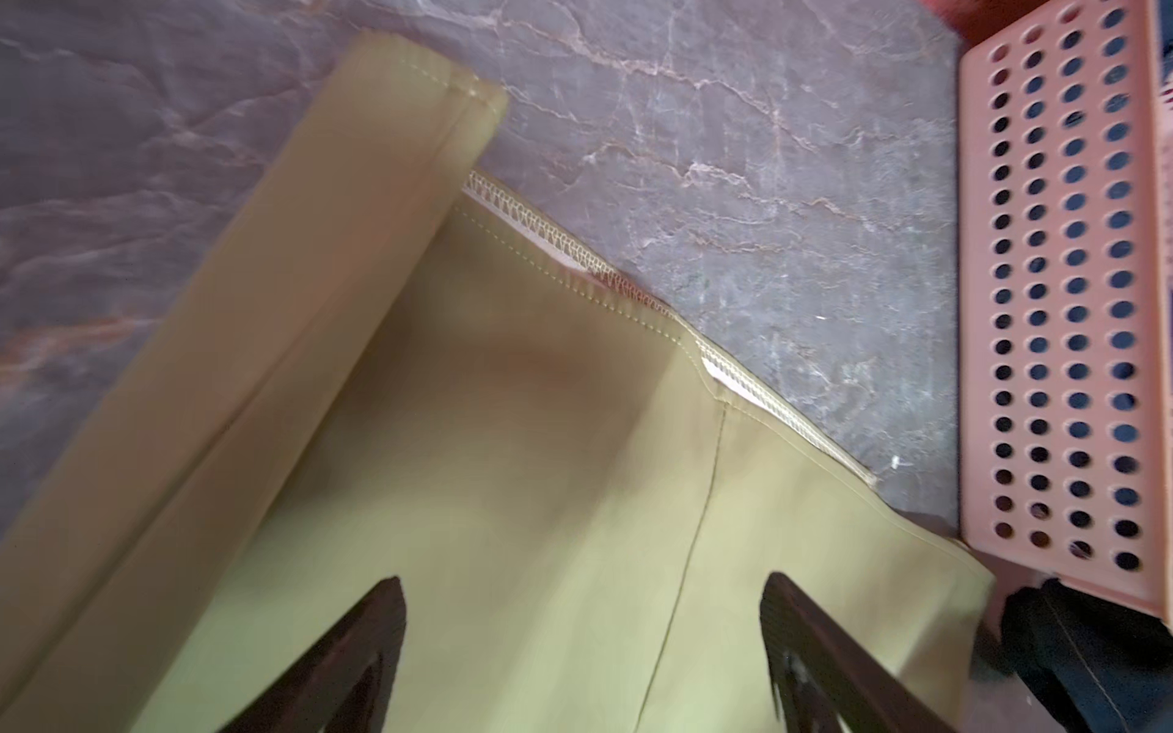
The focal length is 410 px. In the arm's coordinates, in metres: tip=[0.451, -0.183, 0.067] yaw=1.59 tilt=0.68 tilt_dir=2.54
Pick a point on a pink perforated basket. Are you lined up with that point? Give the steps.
Pink perforated basket: pixel (1065, 281)
Going straight down, the gripper lands at: (514, 534)
Gap right in the image ≈ 0.298 m
Gap up in the image ≈ 0.102 m
Image right, in the arm's axes = (cos(yaw), sin(yaw)) = (cos(1.59), sin(1.59)) = (-0.019, 1.000)
Image up, in the arm's axes = (-sin(yaw), cos(yaw)) = (-1.000, -0.019)
Move = gap right · image right + gap up · image up = 0.298 · (-0.019, 1.000) + 0.102 · (-1.000, -0.019) = (-0.108, 0.296) m
Target = tip + move = (0.451, -0.183) + (-0.108, 0.296) = (0.343, 0.113) m
Length of the move = √((-0.108)² + 0.296²) = 0.315 m
Lined up (within 0.02 m)? 0.315 ≥ 0.02, so no
